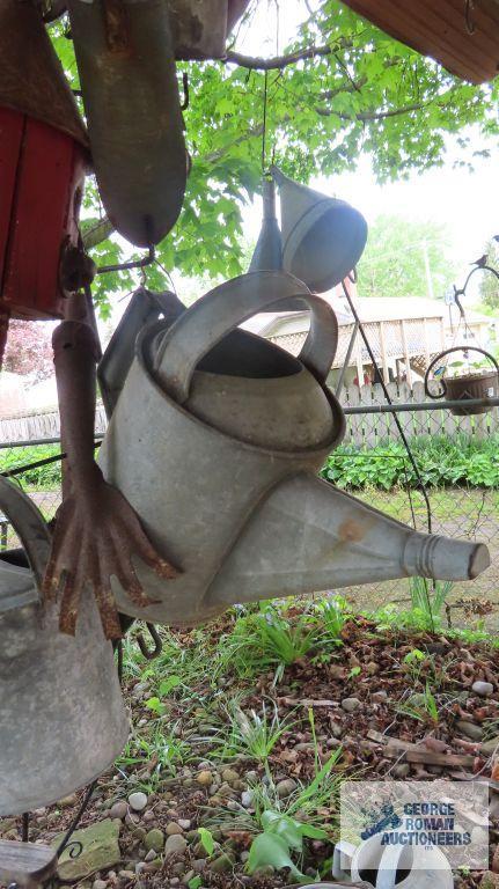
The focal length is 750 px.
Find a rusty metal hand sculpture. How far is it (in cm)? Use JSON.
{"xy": [89, 498], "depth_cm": 66.2}
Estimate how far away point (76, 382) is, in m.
0.73
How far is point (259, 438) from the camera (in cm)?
62.5
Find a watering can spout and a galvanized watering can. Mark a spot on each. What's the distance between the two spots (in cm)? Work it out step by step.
Watering can spout: at (331, 548), depth: about 59.7 cm
Galvanized watering can: at (249, 465), depth: about 61.9 cm
Offset in the image plane: about 9.2 cm
Depth offset = 61.9 - 59.7 = 2.2 cm
Straight-line distance = sqrt(offset in the image plane^2 + depth offset^2) = sqrt(9.2^2 + 2.2^2) = 9.5 cm
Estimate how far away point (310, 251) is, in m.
0.92
